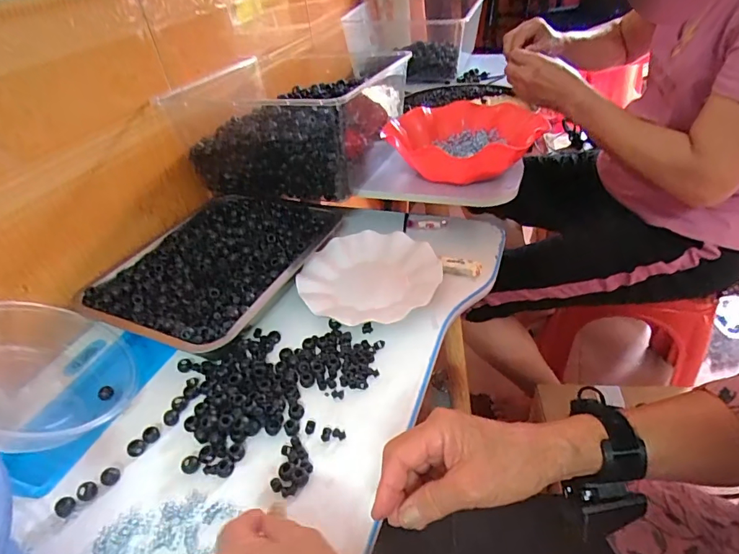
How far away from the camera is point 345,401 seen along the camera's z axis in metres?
0.453

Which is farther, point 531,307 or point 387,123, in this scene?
point 531,307

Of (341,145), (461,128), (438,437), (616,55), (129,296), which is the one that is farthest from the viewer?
(616,55)

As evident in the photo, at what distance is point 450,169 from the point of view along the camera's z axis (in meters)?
0.599

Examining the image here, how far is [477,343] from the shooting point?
0.876 meters

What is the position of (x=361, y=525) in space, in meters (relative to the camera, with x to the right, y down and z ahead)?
(-0.007, 0.198, 0.356)

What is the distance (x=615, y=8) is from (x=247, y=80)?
1819 mm

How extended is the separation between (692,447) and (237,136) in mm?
591

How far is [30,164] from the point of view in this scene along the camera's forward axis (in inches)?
19.17

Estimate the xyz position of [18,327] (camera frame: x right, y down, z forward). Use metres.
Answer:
(-0.389, 0.056, 0.496)

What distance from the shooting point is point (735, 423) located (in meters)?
0.327

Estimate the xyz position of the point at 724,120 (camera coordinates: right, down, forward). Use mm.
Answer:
(455, -201, 573)

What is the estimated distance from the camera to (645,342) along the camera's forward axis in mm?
1261

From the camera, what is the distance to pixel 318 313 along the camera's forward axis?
0.537 m

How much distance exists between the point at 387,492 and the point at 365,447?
90mm

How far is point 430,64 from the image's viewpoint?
107.7 cm

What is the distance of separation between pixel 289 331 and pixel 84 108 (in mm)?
363

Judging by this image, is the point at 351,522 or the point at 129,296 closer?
the point at 351,522

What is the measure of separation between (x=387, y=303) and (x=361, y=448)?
0.634ft

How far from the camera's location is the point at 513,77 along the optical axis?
0.752 m

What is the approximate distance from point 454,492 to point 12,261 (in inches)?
20.22

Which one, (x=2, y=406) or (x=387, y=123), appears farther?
(x=387, y=123)

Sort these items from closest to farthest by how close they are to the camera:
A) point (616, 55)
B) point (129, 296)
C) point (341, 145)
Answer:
point (129, 296) < point (341, 145) < point (616, 55)
